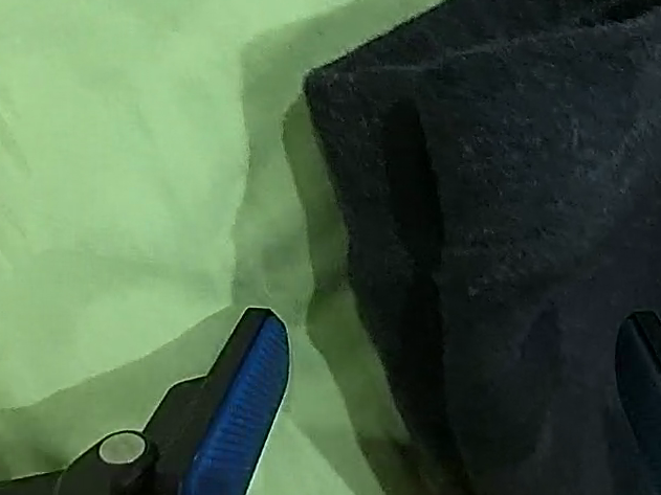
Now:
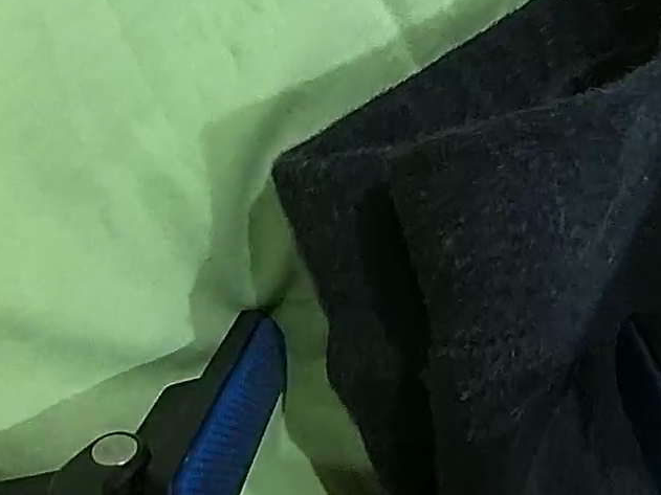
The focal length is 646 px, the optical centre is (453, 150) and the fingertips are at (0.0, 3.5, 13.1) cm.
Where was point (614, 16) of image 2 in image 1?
out of view
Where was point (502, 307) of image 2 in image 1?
[512, 213]
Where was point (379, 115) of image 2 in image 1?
[401, 41]
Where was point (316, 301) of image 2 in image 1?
[339, 211]
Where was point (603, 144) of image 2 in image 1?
[620, 75]
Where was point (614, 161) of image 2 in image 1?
[629, 92]
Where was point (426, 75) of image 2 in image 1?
[445, 8]
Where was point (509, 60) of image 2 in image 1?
out of view
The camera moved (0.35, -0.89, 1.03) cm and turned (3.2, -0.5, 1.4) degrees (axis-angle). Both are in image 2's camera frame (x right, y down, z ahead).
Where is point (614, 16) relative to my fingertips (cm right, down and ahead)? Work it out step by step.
In image 1: out of view, so can't triangulate
Estimated depth ≈ 15.0 cm
Right of the camera ≈ 3.9 cm
Down from the camera ≈ -3.2 cm
Offset = (right, down, depth) − fingertips = (3.9, -3.2, 15.0) − (0.0, 3.5, 13.1) = (3.9, -6.7, 1.9) cm
Between the fingers? no
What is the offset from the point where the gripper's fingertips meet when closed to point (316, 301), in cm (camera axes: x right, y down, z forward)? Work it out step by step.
In image 1: (339, 211)
Lens distortion: too large to triangulate
Estimated depth ≈ 11.8 cm
Right of the camera ≈ -2.6 cm
Down from the camera ≈ 2.9 cm
Offset = (right, down, depth) − fingertips = (-2.6, 2.9, 11.8) − (0.0, 3.5, 13.1) = (-2.6, -0.6, -1.3) cm
Between the fingers? maybe
